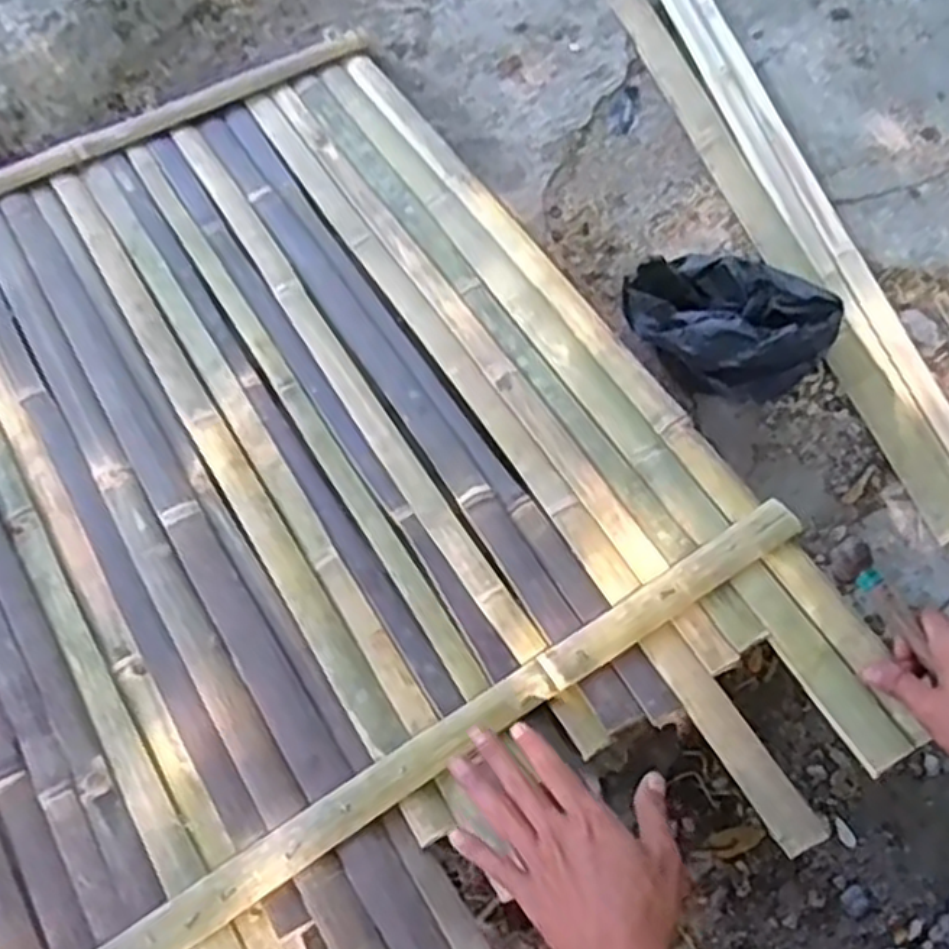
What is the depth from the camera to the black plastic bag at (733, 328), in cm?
83.0
